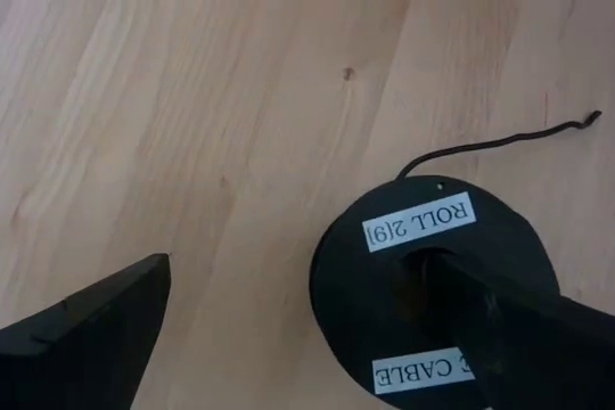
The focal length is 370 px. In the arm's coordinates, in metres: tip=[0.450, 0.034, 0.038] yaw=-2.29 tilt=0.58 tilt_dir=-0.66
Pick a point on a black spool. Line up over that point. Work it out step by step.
Black spool: at (358, 294)
Spot straight below the gripper: (299, 277)
Error right in the picture ~ 0.016 m
Error up in the picture ~ -0.006 m
Picture right, in the arm's axes = (cos(yaw), sin(yaw)) = (cos(-2.29), sin(-2.29)) = (-0.659, -0.752)
Picture up, in the arm's axes = (-sin(yaw), cos(yaw)) = (0.752, -0.659)
Move = error right * picture right + error up * picture up = 0.016 * (-0.659, -0.752) + (-0.006) * (0.752, -0.659) = (-0.015, -0.008) m
New position = tip + move = (0.450, 0.034) + (-0.015, -0.008) = (0.435, 0.026) m
Distance to move = sqrt((-0.015)**2 + (-0.008)**2) = 0.017 m
Lined up before moving (within 0.02 m)? 0.017 < 0.02, so yes
